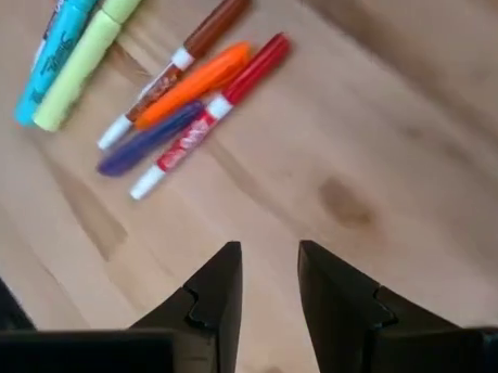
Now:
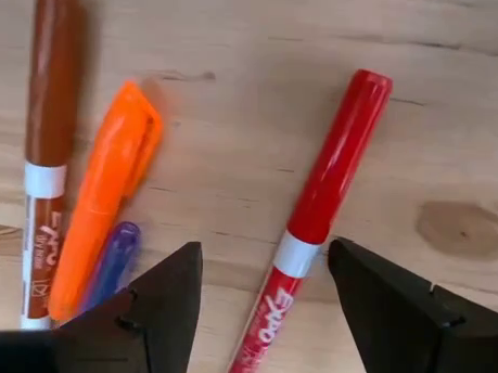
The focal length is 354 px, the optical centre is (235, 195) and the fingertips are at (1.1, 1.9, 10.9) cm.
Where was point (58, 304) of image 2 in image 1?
[143, 119]
